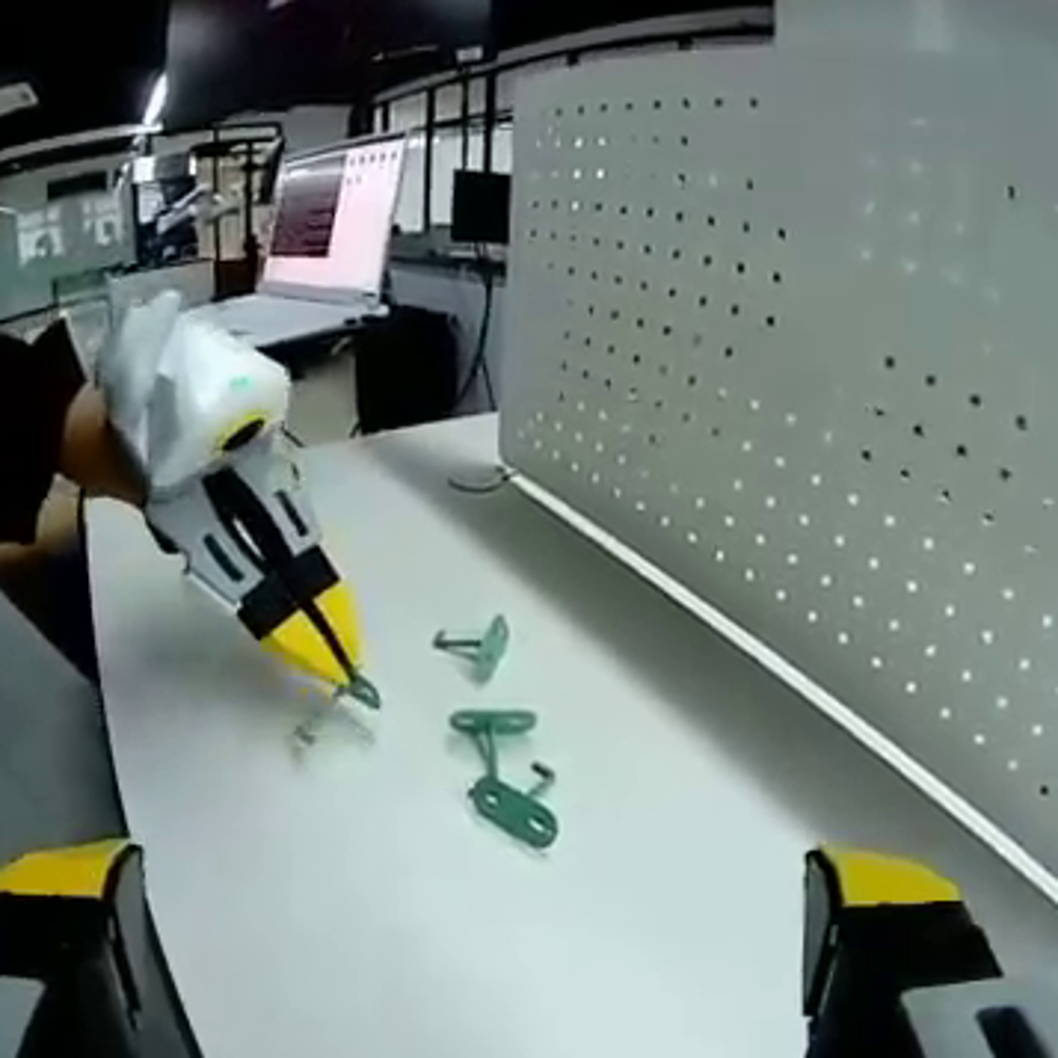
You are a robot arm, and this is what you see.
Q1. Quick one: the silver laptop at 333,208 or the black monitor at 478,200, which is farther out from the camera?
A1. the black monitor

